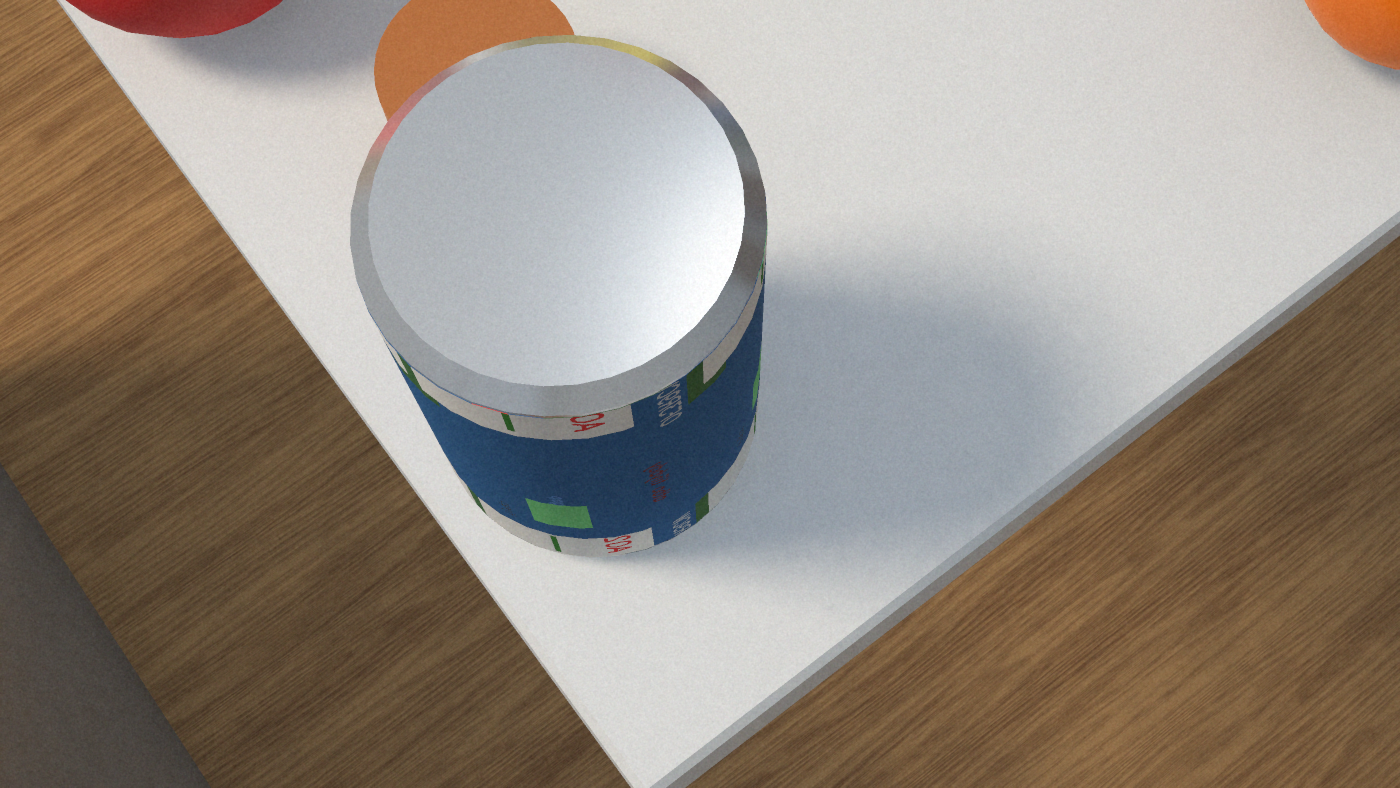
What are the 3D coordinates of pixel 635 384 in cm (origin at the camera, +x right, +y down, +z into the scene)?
(-1.1, -0.2, 29.0)

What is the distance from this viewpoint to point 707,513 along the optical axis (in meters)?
0.39

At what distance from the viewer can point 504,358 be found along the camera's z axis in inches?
11.42

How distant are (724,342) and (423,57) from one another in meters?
0.14

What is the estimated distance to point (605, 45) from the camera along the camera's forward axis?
310 mm

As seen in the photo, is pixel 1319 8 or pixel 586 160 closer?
pixel 586 160

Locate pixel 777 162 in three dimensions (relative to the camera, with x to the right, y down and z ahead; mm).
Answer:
(19, -57, 423)

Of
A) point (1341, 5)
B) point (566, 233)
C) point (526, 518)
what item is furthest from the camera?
point (1341, 5)

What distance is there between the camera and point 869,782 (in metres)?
1.15

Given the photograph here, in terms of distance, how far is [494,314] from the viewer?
293 mm

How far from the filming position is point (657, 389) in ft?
0.96

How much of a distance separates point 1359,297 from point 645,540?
1013mm

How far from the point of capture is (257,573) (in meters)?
1.20

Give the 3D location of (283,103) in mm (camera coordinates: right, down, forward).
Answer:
(-105, -73, 431)

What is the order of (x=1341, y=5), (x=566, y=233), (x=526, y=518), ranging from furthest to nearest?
(x=1341, y=5), (x=526, y=518), (x=566, y=233)

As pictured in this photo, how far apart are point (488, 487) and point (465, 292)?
0.07m

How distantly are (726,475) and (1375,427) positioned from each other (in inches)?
38.25

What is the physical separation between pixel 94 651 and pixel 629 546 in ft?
2.69

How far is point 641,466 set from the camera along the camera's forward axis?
0.33 meters

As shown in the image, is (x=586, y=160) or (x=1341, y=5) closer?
(x=586, y=160)

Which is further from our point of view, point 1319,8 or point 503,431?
point 1319,8

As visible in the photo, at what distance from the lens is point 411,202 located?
11.80 inches
